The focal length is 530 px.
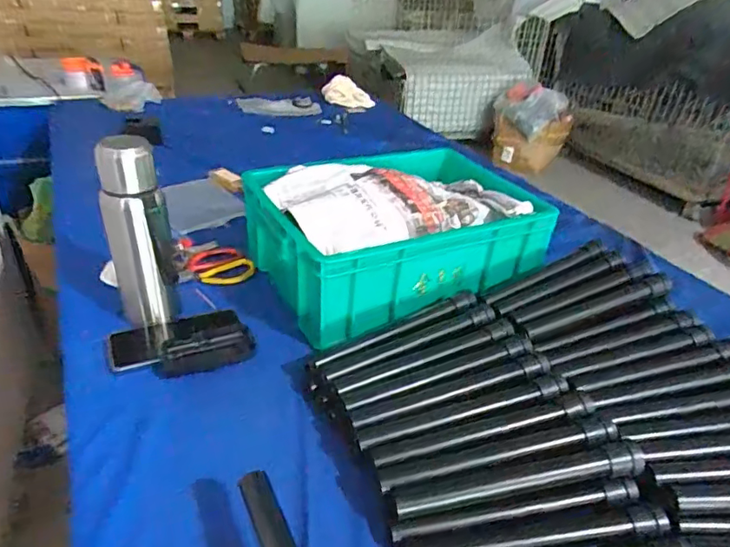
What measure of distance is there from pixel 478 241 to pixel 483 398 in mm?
244

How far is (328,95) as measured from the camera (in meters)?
1.689

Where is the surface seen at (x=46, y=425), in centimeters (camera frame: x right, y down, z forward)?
(-81.4, 38.8, 137.3)

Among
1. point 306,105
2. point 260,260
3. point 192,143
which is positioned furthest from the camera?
point 306,105

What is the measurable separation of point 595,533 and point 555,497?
0.044 metres

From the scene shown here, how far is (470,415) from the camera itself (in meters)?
0.553

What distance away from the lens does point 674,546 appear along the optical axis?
0.456 meters

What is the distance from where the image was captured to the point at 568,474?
0.490 m

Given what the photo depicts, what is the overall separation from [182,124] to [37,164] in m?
0.416

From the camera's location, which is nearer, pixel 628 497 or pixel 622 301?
pixel 628 497

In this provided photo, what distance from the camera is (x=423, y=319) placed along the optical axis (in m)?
0.691

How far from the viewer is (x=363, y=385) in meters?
0.589

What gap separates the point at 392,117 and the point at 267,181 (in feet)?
2.896

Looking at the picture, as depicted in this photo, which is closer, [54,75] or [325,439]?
[325,439]

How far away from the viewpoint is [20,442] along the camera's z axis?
4.405 feet

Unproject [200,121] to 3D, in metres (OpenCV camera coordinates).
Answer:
(-0.447, -0.412, 1.462)

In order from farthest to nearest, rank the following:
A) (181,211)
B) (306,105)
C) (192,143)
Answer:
1. (306,105)
2. (192,143)
3. (181,211)

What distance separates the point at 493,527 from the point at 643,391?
0.861 ft

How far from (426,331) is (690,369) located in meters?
0.324

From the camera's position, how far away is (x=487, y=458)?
50.8 cm

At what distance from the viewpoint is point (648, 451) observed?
529 mm

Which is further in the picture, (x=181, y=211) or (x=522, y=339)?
(x=181, y=211)

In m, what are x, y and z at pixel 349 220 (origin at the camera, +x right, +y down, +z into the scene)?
(-0.020, -0.071, 0.711)
